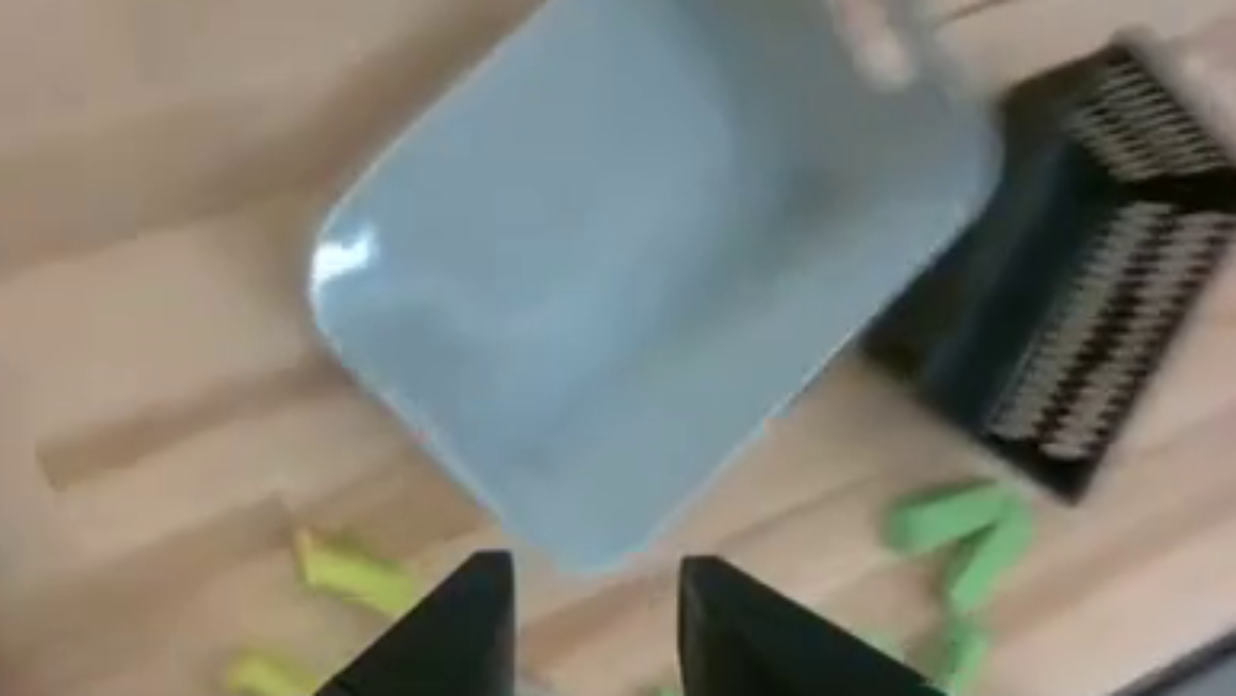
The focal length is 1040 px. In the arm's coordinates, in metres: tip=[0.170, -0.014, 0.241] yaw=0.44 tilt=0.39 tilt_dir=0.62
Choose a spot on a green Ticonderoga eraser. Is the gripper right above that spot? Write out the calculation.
Green Ticonderoga eraser: at (937, 515)
Going straight down, the gripper lands at: (245, 278)
Gap right in the image ≈ 0.278 m
Gap up in the image ≈ -0.114 m
Image right, in the arm's axes = (cos(yaw), sin(yaw)) = (cos(0.44), sin(0.44)) = (0.905, 0.426)
Image up, in the arm's axes = (-sin(yaw), cos(yaw)) = (-0.426, 0.905)
Move = gap right × image right + gap up × image up = 0.278 × (0.905, 0.426) + (-0.114) × (-0.426, 0.905) = (0.300, 0.015) m
Goal = tip + move = (0.170, -0.014) + (0.300, 0.015) = (0.470, 0.001) m
Distance to move = √(0.300² + 0.015²) = 0.300 m
Lined up (within 0.02 m)? 0.300 ≥ 0.02, so no
